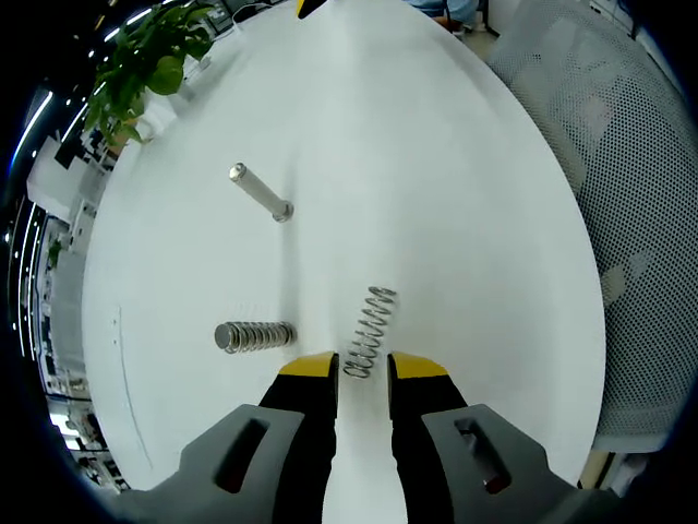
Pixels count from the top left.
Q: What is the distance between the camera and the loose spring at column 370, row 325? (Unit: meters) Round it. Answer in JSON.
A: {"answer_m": 0.13}
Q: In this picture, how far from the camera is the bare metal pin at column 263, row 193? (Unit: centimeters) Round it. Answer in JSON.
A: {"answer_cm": 14}
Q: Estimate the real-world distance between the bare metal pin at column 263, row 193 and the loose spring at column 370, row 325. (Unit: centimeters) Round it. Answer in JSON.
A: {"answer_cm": 11}
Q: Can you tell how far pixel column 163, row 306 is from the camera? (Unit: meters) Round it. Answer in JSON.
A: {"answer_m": 0.18}
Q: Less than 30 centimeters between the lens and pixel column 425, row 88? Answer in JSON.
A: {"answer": true}
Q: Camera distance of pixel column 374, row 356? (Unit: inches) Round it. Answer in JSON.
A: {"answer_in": 5}
